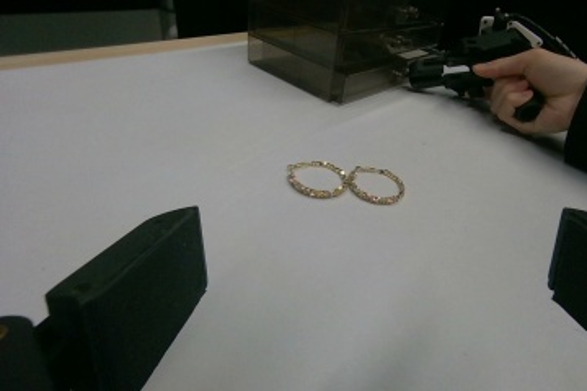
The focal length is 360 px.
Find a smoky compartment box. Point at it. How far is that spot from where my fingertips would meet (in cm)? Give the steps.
Where the fingertips would meet: at (375, 219), depth ≈ 11.4 cm
Smoky compartment box: at (339, 46), depth ≈ 34.0 cm
Ahead = object depth - fingertip depth = 34.0 - 11.4 = 22.6 cm
Right of the fingertips ≈ -1.5 cm
Down from the fingertips ≈ -15.1 cm
Distance = √(ahead² + right² + down²) = √(22.6² + (-1.5)² + (-15.1)²) = 27.2 cm
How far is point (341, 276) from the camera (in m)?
0.197
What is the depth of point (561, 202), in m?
0.299
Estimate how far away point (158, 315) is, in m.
0.071
